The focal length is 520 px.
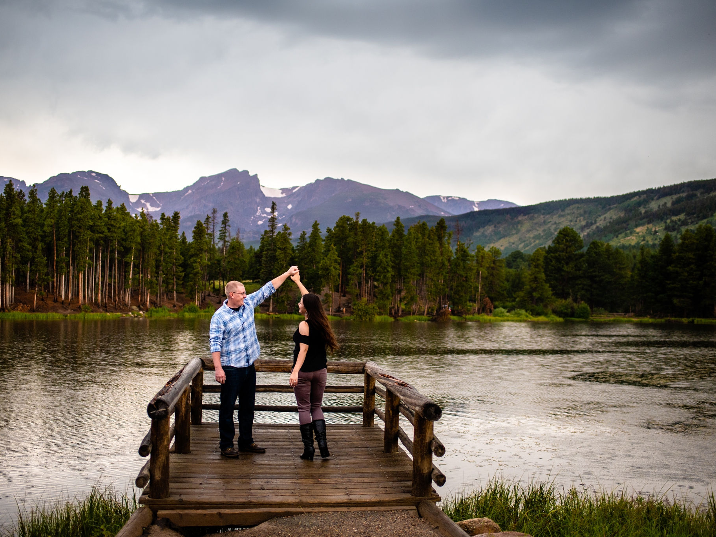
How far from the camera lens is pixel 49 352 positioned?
30352 millimetres

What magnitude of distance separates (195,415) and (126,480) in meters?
2.39

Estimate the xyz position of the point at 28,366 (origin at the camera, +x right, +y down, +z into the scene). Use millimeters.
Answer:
(-15814, 4720, 24705)

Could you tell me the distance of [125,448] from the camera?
490 inches

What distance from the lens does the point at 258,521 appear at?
19.1 feet

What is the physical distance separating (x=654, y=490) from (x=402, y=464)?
651 cm

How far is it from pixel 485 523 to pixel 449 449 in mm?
6389

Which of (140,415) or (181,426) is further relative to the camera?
(140,415)

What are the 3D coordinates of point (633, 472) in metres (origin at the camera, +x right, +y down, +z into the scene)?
(6.27, 4.64, 11.89)

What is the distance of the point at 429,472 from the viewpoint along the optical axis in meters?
6.36

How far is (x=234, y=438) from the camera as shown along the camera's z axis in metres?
8.54

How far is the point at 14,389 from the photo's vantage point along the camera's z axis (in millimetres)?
19190

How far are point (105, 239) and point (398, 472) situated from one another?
259ft

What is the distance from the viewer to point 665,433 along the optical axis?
1562cm

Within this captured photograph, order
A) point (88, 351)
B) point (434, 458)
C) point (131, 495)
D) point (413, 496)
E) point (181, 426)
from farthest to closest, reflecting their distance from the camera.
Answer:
point (88, 351)
point (434, 458)
point (131, 495)
point (181, 426)
point (413, 496)

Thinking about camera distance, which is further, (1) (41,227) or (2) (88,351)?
(1) (41,227)

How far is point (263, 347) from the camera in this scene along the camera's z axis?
35.5 metres

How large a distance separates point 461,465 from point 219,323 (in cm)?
755

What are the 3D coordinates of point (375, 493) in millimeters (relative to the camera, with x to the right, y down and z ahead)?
(211, 2730, 6291)

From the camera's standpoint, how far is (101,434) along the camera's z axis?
1365 cm

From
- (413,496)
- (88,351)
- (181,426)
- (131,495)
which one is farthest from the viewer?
(88,351)

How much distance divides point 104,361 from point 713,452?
27.0m

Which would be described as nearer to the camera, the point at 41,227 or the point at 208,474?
the point at 208,474
